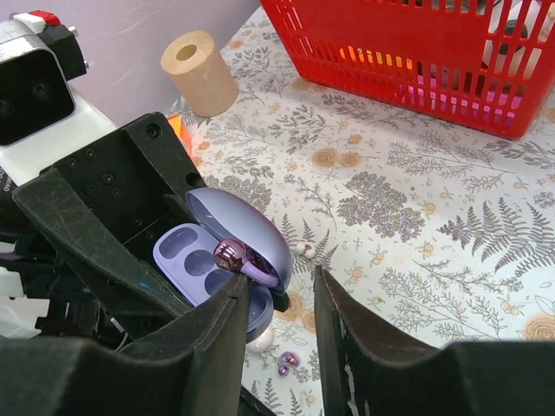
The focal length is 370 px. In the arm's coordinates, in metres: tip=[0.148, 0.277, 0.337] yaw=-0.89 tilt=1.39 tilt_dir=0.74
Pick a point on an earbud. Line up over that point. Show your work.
Earbud: at (233, 255)
Where the gripper would land: (281, 278)
Gap right in the picture ≈ -0.014 m
Gap up in the picture ≈ 0.005 m
Picture right, in the arm's axes = (cos(yaw), sin(yaw)) = (cos(-0.89), sin(-0.89)) = (0.629, -0.777)
Picture up, in the arm's axes = (-sin(yaw), cos(yaw)) = (0.777, 0.629)
Move = gap right × picture right + gap up × picture up = -0.014 × (0.629, -0.777) + 0.005 × (0.777, 0.629) = (-0.005, 0.014) m
Target = tip + move = (0.148, 0.277) + (-0.005, 0.014) = (0.143, 0.291) m
Length of the move = √((-0.005)² + 0.014²) = 0.015 m
Lined up to begin with (within 0.02 m)? 0.015 < 0.02, so yes
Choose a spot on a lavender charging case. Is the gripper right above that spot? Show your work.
Lavender charging case: at (182, 252)
Where the gripper would land: (281, 278)
Gap right in the picture ≈ -0.046 m
Gap up in the picture ≈ 0.017 m
Picture right, in the arm's axes = (cos(yaw), sin(yaw)) = (cos(-0.89), sin(-0.89)) = (0.629, -0.777)
Picture up, in the arm's axes = (-sin(yaw), cos(yaw)) = (0.777, 0.629)
Move = gap right × picture right + gap up × picture up = -0.046 × (0.629, -0.777) + 0.017 × (0.777, 0.629) = (-0.016, 0.046) m
Target = tip + move = (0.148, 0.277) + (-0.016, 0.046) = (0.132, 0.323) m
Length of the move = √((-0.016)² + 0.046²) = 0.049 m
Lined up (within 0.02 m)? 0.049 ≥ 0.02, so no
